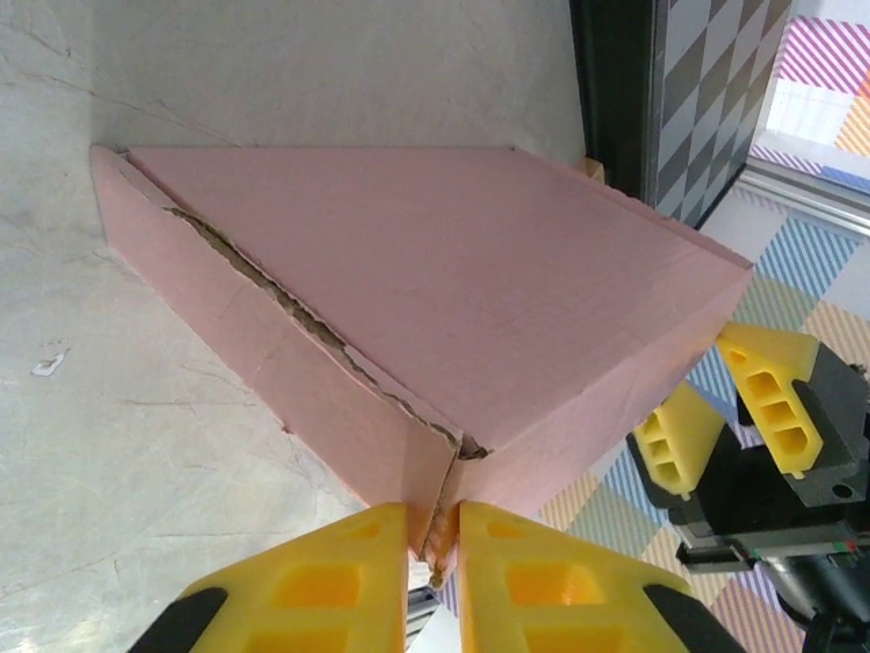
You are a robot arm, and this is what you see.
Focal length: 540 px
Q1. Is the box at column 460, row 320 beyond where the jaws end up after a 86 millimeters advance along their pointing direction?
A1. no

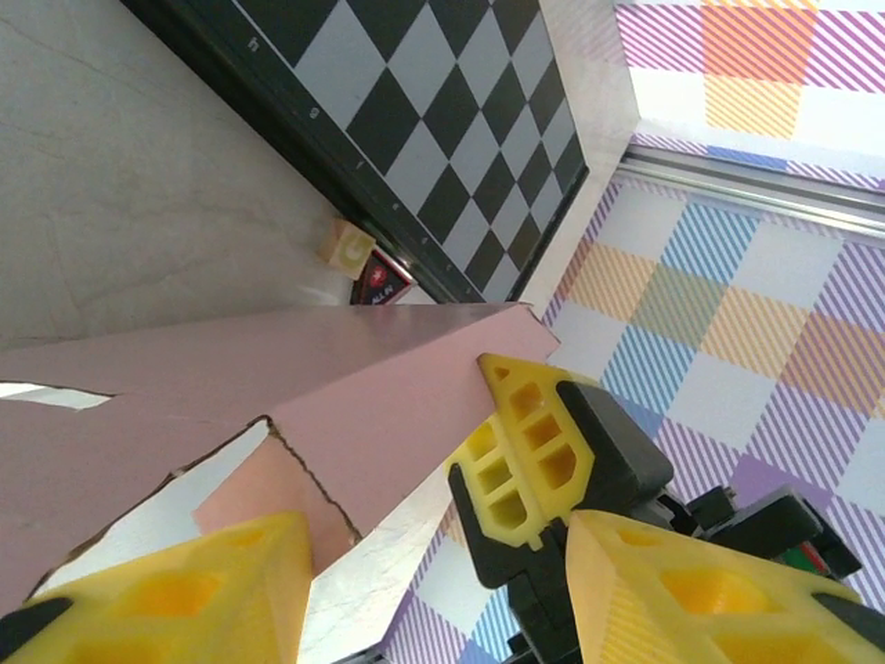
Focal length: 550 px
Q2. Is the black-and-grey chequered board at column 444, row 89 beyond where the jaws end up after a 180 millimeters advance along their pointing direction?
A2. yes

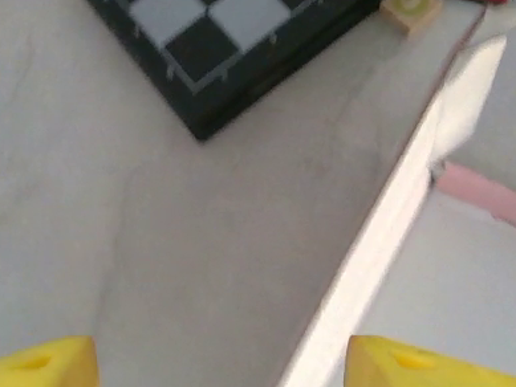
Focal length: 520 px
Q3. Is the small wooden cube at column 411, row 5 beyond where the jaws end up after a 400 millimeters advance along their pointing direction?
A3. no

